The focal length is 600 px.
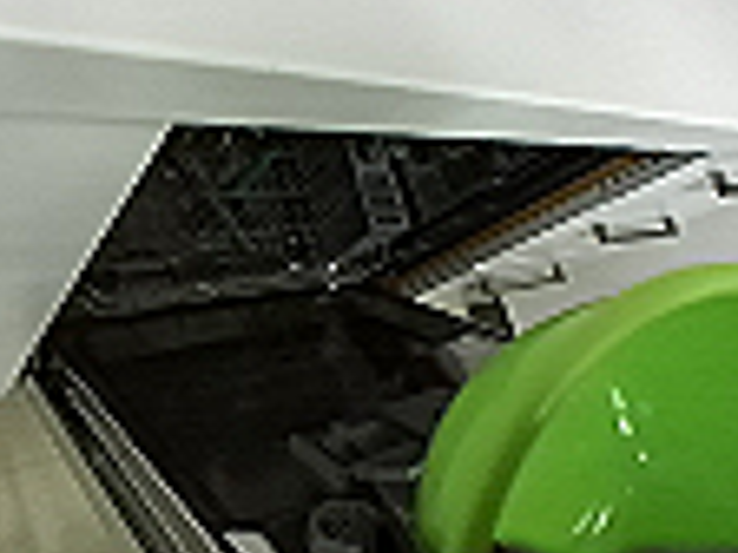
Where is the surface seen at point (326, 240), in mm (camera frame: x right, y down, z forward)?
(-75, -62, 1026)

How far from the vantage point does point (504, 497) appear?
0.549 feet

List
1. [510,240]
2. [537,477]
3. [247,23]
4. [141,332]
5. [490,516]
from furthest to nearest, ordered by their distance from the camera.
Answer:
[510,240] → [141,332] → [247,23] → [537,477] → [490,516]

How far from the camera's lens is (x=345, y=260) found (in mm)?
1027

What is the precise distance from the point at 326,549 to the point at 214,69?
29.0 centimetres

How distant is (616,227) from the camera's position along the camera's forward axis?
0.98 m

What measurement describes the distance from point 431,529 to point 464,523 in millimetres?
10

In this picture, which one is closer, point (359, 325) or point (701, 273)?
point (701, 273)

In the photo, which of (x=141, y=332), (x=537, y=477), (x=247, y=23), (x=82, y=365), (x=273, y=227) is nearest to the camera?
(x=537, y=477)

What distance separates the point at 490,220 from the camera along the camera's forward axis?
0.91 meters

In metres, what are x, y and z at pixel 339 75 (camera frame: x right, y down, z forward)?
(-0.012, -0.082, 0.244)

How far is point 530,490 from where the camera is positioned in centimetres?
19.2

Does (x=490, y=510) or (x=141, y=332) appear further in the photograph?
(x=141, y=332)

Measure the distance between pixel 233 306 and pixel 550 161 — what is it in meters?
0.50

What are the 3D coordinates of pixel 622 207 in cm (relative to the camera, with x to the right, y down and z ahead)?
(34.6, -9.5, 85.7)

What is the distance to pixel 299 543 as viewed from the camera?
15.24 inches

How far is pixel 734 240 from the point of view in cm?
110.2

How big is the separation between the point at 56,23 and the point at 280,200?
86.8cm

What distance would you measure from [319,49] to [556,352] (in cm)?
14.8

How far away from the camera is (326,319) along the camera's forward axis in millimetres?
960

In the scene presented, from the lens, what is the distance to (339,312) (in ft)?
3.27

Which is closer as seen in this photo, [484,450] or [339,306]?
[484,450]

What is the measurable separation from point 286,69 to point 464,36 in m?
0.12
